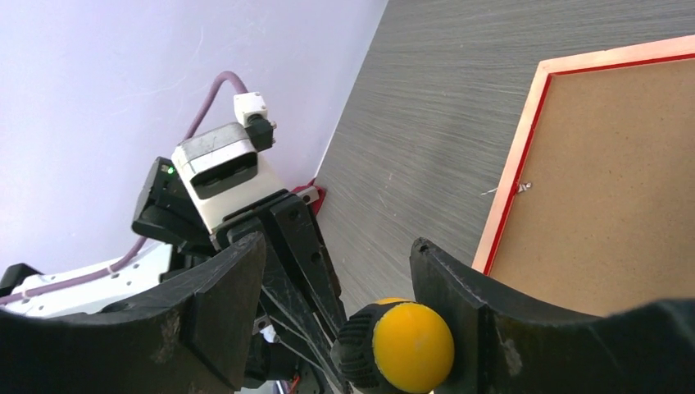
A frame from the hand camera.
* **the frame rail near column 512, row 164 horizontal side vs hand:** right
* **the frame rail near column 512, row 164 forward offset from the gripper tips along the gripper's axis (meters):** 0.186
